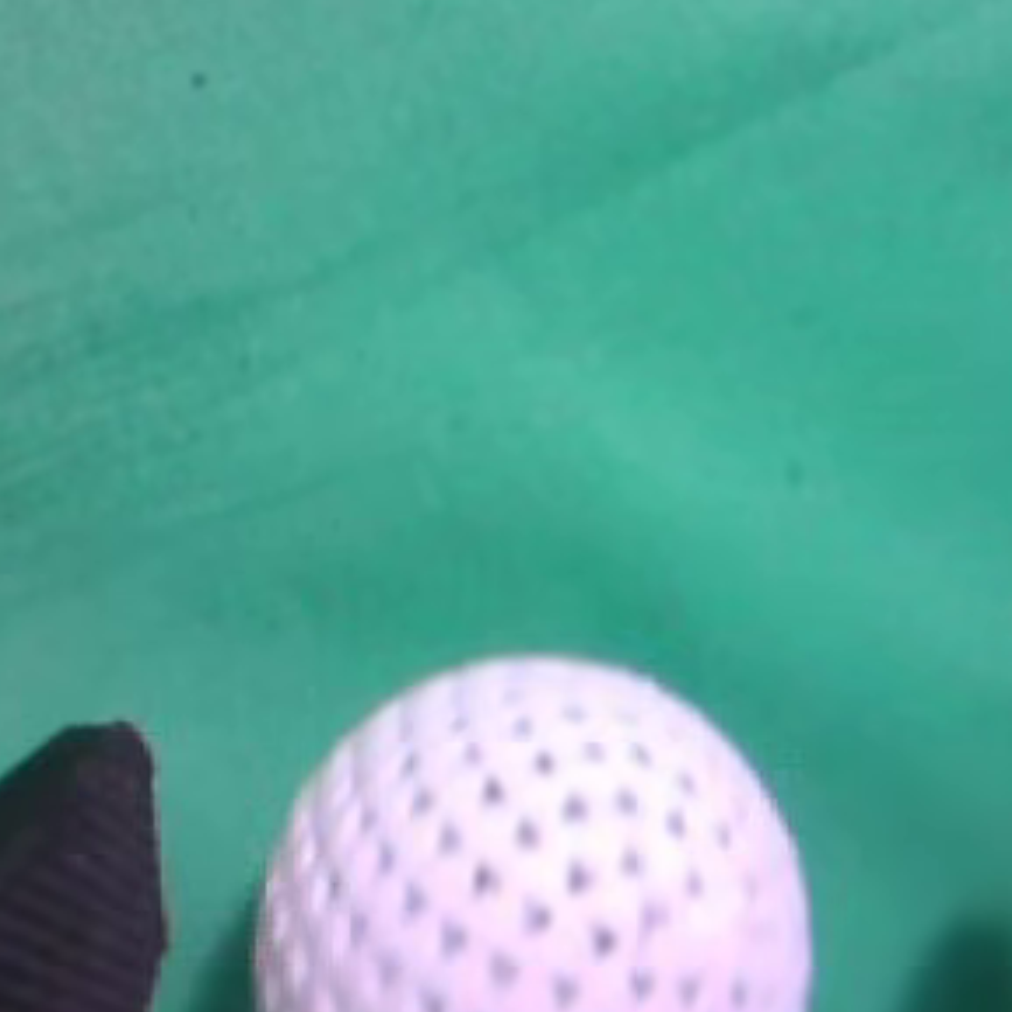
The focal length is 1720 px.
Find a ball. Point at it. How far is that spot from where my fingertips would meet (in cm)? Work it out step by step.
Where the fingertips would meet: pixel (671, 858), depth ≈ 12.0 cm
Ball: pixel (534, 926), depth ≈ 11.0 cm
Ahead = object depth - fingertip depth = 11.0 - 12.0 = -1.0 cm
Right of the fingertips ≈ -0.9 cm
Down from the fingertips ≈ 0.2 cm
Straight-line distance = sqrt(ahead^2 + right^2 + down^2) = sqrt((-1.0)^2 + (-0.9)^2 + 0.2^2) = 1.4 cm
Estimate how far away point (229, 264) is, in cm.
14.6
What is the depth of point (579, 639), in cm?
14.7
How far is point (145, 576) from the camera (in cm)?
14.6
